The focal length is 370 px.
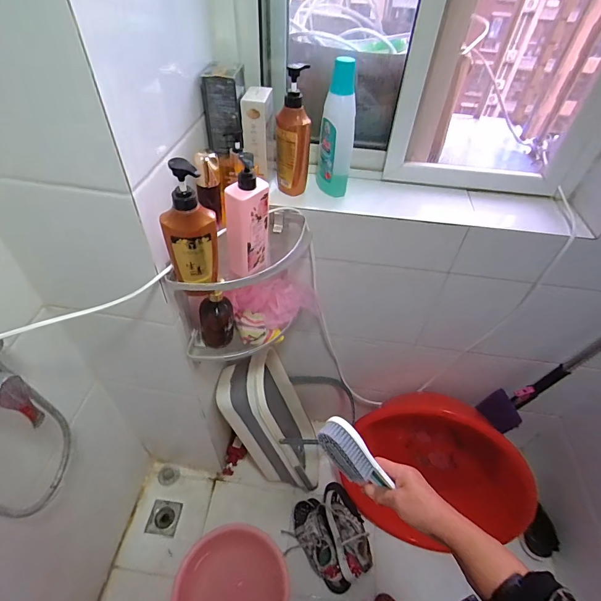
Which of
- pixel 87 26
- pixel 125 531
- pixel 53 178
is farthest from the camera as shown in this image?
pixel 125 531

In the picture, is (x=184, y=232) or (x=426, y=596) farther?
(x=426, y=596)

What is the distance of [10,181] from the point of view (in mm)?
566

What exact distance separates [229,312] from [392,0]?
0.952m

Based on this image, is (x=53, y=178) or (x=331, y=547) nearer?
(x=53, y=178)

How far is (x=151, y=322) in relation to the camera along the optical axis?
0.736 m

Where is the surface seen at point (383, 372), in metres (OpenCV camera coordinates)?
(0.288, 0.250, 1.269)

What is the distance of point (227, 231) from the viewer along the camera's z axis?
0.655m

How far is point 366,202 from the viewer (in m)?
0.911

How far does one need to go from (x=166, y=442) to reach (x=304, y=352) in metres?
0.623

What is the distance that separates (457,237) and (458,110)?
2.561ft

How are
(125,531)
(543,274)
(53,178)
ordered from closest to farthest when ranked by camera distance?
(53,178)
(543,274)
(125,531)

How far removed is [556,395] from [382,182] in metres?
0.994

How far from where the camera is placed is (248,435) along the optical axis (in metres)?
1.179

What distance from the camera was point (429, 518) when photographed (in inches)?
17.70

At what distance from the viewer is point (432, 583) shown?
1.143 metres

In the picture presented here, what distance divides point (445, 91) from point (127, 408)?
49.15 inches

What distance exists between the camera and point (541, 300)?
1039mm

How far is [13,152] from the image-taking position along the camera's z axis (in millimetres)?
531

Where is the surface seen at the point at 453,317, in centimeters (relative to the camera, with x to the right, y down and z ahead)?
(42.5, 4.7, 101.8)

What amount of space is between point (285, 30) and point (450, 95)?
0.383m

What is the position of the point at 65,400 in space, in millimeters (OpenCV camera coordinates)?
(-567, 240, 881)

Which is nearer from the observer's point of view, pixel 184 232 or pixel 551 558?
pixel 184 232
